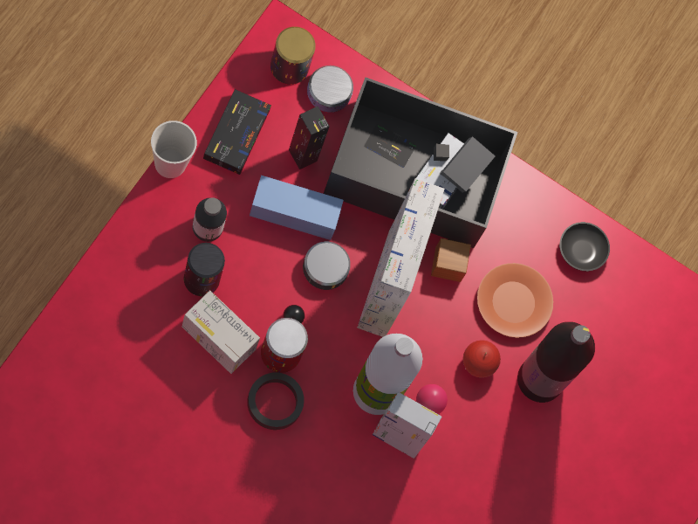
What is the true 3D distance from the bottle at pixel (209, 219) to the box at pixel (400, 258)?
A. 21 cm
B. 71 cm
C. 132 cm
D. 39 cm
D. 39 cm
The spot at (516, 148) — depth?
A. 981 cm
B. 117 cm
C. 483 cm
D. 237 cm
C. 483 cm
Please tell me the depth of the spot at (393, 237) as seen from the camera.
A. 206 cm
B. 651 cm
C. 366 cm
D. 116 cm
C. 366 cm
Can you tell if the bottle at pixel (209, 219) is more than 500 cm away from the camera?
A. No
B. Yes
A. No
Depth estimate for the can at pixel (283, 345), please.
A. 372 cm
B. 662 cm
A. 372 cm
does the box at pixel (400, 258) exceed 900 cm in distance from the camera
A. Yes
B. No
B. No
The spot at (210, 323) is how far from the camera?
A. 374 cm
B. 606 cm
A. 374 cm
Checking: how far is the spot at (420, 141) from the spot at (318, 263)?
A. 16 cm
B. 33 cm
B. 33 cm
